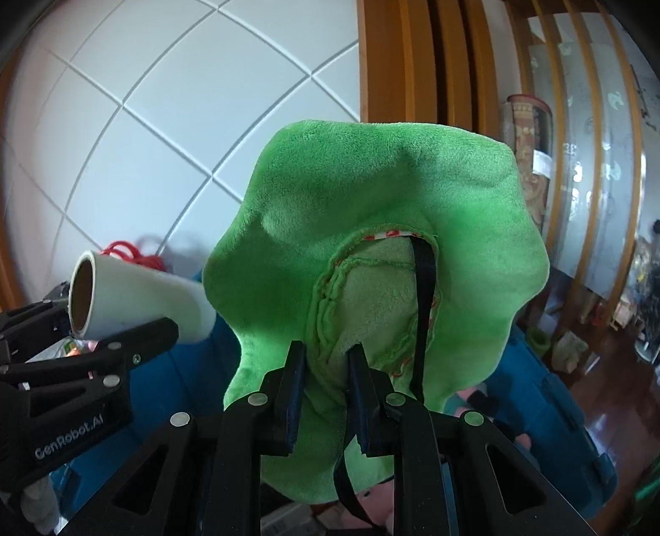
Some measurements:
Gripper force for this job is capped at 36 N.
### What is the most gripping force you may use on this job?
36 N

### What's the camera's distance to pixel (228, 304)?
Looks like 13.4 cm.

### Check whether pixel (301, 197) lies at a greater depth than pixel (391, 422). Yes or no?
yes

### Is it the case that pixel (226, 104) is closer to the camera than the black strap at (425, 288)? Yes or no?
no

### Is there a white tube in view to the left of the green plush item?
Yes, a white tube with a brown inside is on the left.

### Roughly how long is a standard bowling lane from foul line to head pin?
About 18 metres (60 feet)

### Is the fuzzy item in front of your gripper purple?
No, it's green.

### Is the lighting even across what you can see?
No, the wall tiles at the upper left are bright while the lower parts and the right side are darker.

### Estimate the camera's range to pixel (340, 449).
Depth: 9.9 cm.

